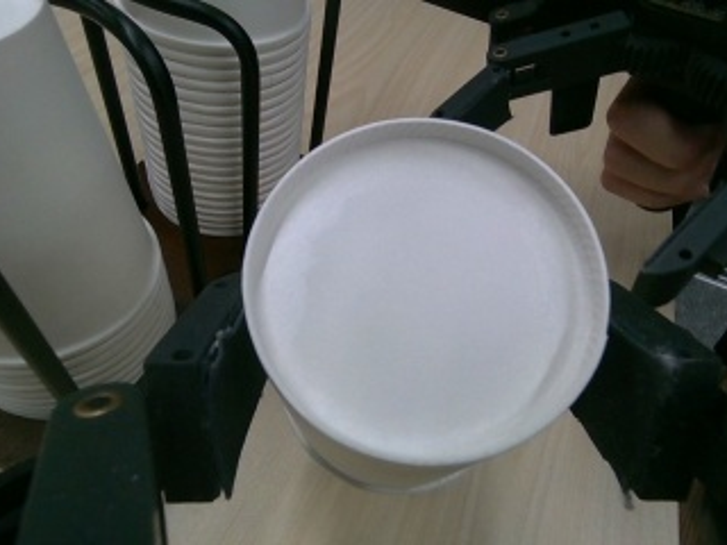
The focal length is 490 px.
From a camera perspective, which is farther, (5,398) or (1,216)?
(5,398)

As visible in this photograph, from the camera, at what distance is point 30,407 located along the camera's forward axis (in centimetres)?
16.6

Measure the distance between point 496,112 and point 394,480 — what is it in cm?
14.0

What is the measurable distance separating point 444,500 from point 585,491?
63 millimetres

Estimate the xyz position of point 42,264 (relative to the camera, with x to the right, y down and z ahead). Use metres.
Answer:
(-0.084, -0.002, 0.128)

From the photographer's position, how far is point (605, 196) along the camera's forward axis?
13.36 inches

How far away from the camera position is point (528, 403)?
0.071 metres

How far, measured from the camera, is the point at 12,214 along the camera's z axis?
0.115 metres

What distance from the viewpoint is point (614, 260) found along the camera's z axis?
30.0cm

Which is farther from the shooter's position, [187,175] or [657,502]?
[657,502]

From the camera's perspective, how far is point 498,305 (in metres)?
0.076

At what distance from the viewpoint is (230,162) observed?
21.0 cm

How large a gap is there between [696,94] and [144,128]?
0.692 feet

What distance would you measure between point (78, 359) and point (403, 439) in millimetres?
128

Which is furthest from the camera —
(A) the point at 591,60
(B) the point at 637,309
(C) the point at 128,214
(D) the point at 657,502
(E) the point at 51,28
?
(D) the point at 657,502

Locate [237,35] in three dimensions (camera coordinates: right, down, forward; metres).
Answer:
(-0.039, -0.074, 0.154)

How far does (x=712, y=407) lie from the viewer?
6.8 centimetres
